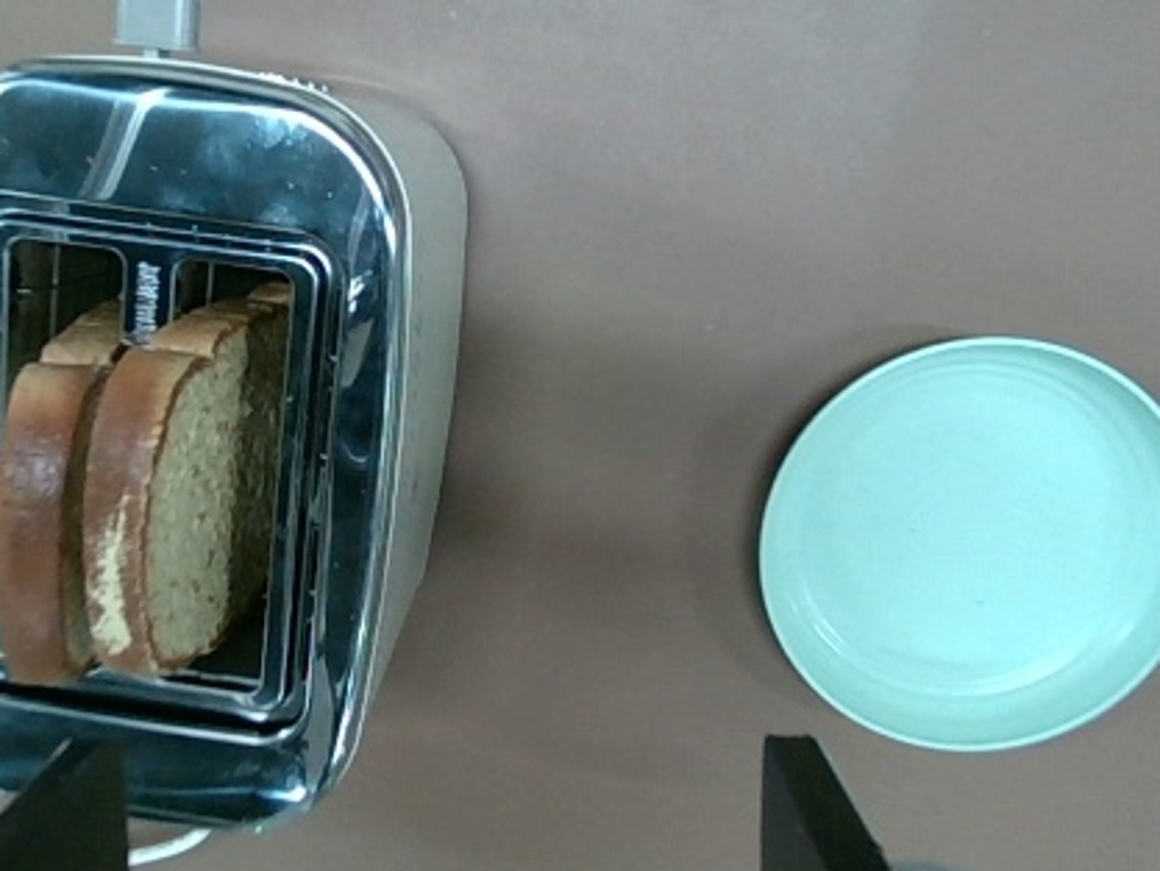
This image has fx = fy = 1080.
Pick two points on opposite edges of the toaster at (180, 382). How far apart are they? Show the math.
True span ~ 24.7 cm
Opposite edges: (141, 815), (209, 64)
Span in pixels = sqrt((209 - 141)**2 + (815 - 64)**2) = 754 px
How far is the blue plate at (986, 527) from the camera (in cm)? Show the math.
True span ~ 19.6 cm
Opposite edges: (932, 747), (1033, 344)
Span in pixels = sqrt((1033 - 932)**2 + (747 - 344)**2) = 415 px
Distance from the camera = focal length * true span / span in pixels = 1080 * 19.6 / 415 = 51.0 cm
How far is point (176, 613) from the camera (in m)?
0.320
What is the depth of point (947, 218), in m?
0.481
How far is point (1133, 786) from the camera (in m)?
0.528
